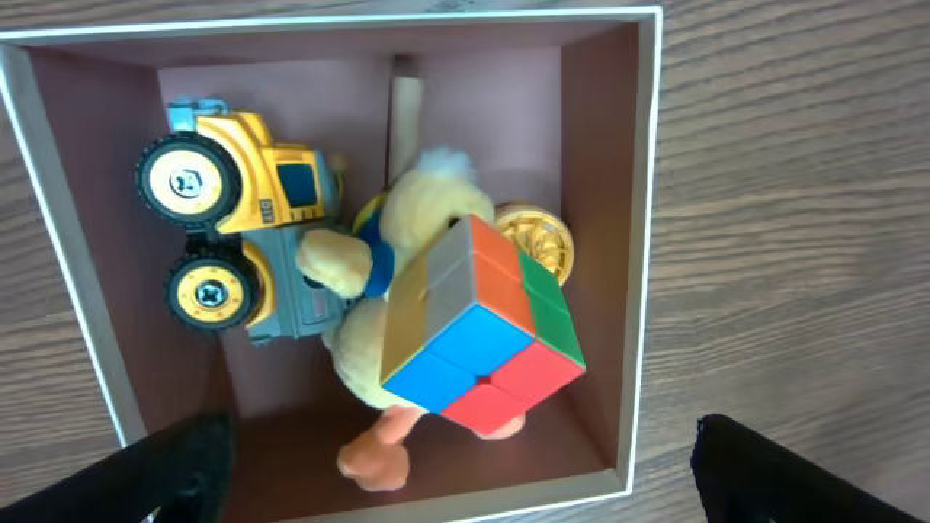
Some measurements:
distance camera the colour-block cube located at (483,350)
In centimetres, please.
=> 15
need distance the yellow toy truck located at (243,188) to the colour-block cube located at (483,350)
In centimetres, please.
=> 11
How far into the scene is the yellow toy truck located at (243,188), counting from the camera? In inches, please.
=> 7
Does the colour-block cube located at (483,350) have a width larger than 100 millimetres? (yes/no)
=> No
